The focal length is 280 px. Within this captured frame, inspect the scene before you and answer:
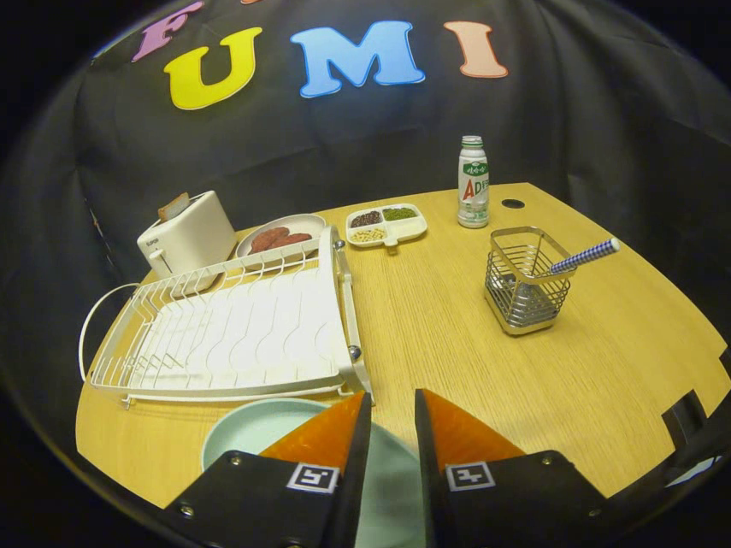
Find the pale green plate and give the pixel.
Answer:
(253, 423)

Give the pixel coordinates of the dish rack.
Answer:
[227, 329]

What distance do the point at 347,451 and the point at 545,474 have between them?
68 millimetres

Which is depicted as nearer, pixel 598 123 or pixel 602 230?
pixel 602 230

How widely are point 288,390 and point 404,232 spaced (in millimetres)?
378

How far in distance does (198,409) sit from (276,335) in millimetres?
162

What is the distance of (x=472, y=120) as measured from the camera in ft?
2.252

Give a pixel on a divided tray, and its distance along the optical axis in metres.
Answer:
(387, 224), 0.547 metres

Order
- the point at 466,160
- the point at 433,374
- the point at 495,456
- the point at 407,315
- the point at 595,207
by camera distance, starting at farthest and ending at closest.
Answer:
the point at 595,207, the point at 466,160, the point at 407,315, the point at 433,374, the point at 495,456

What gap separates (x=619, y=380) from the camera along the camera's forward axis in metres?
0.176

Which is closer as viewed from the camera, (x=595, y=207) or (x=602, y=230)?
(x=602, y=230)

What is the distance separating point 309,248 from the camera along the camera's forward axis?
41.9cm

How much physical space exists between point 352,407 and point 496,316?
0.814ft

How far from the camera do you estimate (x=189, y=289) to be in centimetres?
47.1

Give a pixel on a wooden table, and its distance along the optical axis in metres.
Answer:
(612, 376), 0.183 metres

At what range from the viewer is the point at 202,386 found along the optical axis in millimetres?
297

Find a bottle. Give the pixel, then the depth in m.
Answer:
(473, 180), 0.440 m

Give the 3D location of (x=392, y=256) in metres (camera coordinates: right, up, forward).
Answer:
(0.047, 0.034, 0.481)

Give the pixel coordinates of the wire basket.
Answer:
[527,282]

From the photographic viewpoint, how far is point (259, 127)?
650mm

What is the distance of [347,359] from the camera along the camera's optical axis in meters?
0.186

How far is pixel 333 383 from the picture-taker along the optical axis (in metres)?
0.228

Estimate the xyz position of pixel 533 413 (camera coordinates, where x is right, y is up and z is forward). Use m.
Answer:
(0.147, -0.144, 0.187)
